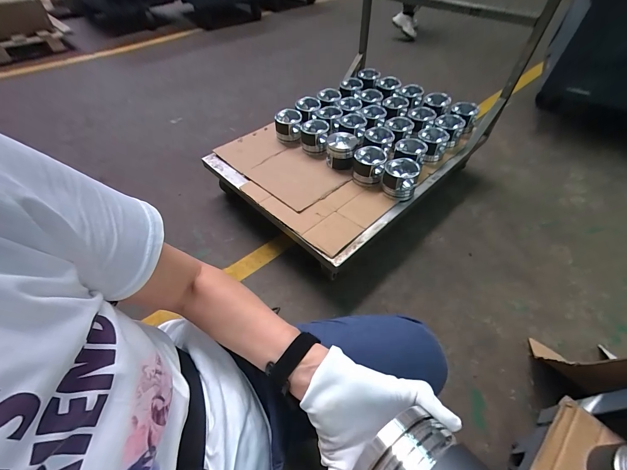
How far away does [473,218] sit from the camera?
111.2 centimetres

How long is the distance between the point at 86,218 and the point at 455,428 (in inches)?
14.41

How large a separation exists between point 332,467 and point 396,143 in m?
1.007

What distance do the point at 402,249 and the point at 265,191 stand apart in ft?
1.743

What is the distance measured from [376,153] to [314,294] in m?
0.554

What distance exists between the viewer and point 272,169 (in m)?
1.061

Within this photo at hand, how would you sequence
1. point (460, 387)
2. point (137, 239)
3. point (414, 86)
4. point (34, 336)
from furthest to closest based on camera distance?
point (414, 86), point (460, 387), point (137, 239), point (34, 336)

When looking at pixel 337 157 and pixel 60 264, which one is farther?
pixel 337 157

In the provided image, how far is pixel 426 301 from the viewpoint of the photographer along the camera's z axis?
3.021 ft

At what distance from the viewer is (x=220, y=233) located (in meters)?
1.117

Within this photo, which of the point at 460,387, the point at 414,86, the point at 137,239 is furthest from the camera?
the point at 414,86

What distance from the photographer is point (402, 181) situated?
915 mm

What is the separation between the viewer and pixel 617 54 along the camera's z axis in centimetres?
118.6

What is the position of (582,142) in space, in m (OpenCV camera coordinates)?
(1.376, -0.473, 1.418)

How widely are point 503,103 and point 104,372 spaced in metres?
1.454

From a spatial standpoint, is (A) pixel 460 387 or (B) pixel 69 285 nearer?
(B) pixel 69 285

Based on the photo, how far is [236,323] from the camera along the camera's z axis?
328mm

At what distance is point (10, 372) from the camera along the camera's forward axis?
0.468 feet

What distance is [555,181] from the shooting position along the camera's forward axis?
1207mm

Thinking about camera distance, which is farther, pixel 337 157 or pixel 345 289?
pixel 337 157

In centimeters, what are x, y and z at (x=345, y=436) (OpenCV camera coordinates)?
(3.2, 20.6, 28.4)

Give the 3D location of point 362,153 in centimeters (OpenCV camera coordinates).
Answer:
(17.5, -29.5, 100.1)

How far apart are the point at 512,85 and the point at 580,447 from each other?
127.0 centimetres
